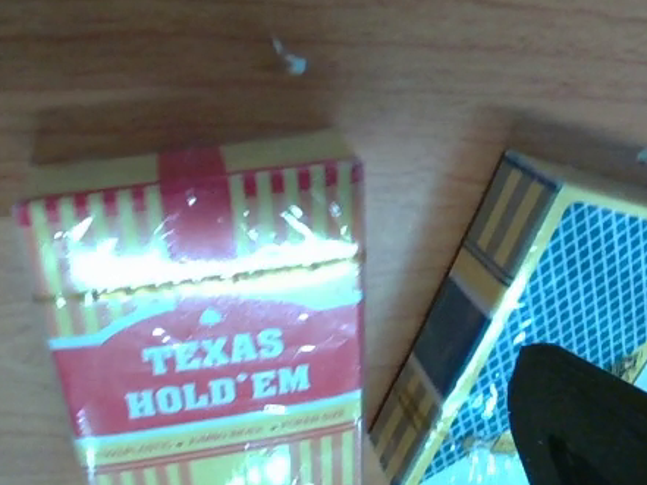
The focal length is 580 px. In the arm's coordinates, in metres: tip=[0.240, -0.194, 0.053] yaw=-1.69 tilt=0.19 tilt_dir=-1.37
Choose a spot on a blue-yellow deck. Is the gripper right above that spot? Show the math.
Blue-yellow deck: at (572, 317)
Going straight down, the gripper lands at: (228, 307)
Offset right in the picture ~ 0.080 m
Offset up in the picture ~ -0.013 m
Picture right, in the arm's axes = (cos(yaw), sin(yaw)) = (cos(-1.69), sin(-1.69)) = (-0.119, -0.993)
Picture up, in the arm's axes = (-sin(yaw), cos(yaw)) = (0.993, -0.119)
Move = offset right * picture right + offset up * picture up = 0.080 * (-0.119, -0.993) + (-0.013) * (0.993, -0.119) = (-0.022, -0.078) m
Goal = tip + move = (0.240, -0.194) + (-0.022, -0.078) = (0.218, -0.272) m
Length of the move = sqrt((-0.022)**2 + (-0.078)**2) = 0.081 m
Lined up (within 0.02 m)? 0.081 >= 0.02, so no
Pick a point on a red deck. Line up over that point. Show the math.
Red deck: at (213, 361)
Going straight down, the gripper lands at: (228, 307)
Offset right in the picture ~ -0.002 m
Offset up in the picture ~ -0.013 m
Picture right, in the arm's axes = (cos(yaw), sin(yaw)) = (cos(-1.69), sin(-1.69)) = (-0.119, -0.993)
Picture up, in the arm's axes = (-sin(yaw), cos(yaw)) = (0.993, -0.119)
Move = offset right * picture right + offset up * picture up = -0.002 * (-0.119, -0.993) + (-0.013) * (0.993, -0.119) = (-0.013, 0.004) m
Goal = tip + move = (0.240, -0.194) + (-0.013, 0.004) = (0.227, -0.190) m
Length of the move = sqrt((-0.013)**2 + 0.004**2) = 0.014 m
Already lined up (within 0.02 m)? 0.014 < 0.02, so yes
